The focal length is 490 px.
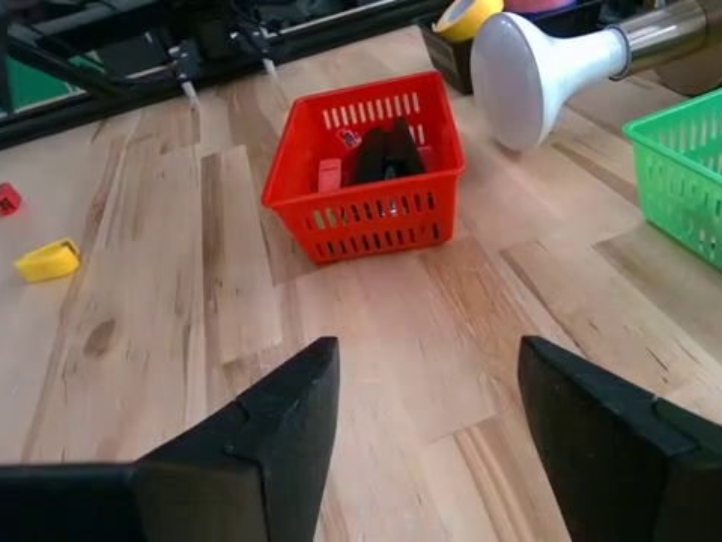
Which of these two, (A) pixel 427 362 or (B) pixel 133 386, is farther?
(B) pixel 133 386

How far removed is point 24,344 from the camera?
327mm

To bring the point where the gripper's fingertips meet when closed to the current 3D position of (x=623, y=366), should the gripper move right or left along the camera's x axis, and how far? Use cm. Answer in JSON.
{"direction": "right", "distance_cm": 10.1}

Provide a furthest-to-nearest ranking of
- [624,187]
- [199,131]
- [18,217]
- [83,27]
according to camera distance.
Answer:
[83,27] > [199,131] > [18,217] > [624,187]

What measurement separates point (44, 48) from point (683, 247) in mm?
709

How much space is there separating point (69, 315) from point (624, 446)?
361 millimetres

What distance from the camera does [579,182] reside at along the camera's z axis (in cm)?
31.9

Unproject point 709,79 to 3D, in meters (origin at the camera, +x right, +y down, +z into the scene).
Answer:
(0.256, -0.141, 0.342)

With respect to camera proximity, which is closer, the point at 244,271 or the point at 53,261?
the point at 244,271

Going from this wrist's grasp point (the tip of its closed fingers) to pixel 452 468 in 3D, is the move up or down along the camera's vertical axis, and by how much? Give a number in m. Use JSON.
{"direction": "down", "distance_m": 0.062}

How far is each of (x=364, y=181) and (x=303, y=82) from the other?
13.61 inches

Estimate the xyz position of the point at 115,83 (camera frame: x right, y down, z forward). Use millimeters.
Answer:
(-323, -246, 657)

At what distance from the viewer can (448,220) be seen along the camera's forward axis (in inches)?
11.35

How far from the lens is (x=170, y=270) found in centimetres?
35.1

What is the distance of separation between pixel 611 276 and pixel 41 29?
3.891 ft

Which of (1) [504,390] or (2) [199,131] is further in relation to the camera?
(2) [199,131]

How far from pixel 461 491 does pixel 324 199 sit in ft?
0.54

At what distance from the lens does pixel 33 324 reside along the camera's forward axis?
0.34 m

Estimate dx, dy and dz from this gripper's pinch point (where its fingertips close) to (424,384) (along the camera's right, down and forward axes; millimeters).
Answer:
(14, 35, 122)

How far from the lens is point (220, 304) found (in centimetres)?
30.9

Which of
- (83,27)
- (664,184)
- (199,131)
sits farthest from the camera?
(83,27)

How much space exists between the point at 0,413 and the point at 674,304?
0.36 meters

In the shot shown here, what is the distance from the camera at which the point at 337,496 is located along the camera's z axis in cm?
19.9

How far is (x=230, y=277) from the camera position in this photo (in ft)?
1.08

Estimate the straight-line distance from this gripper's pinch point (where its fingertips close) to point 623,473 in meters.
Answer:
0.05

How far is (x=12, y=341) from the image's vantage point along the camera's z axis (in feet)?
1.09

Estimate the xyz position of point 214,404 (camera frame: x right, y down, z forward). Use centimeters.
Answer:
(-7.4, 6.8, 25.2)
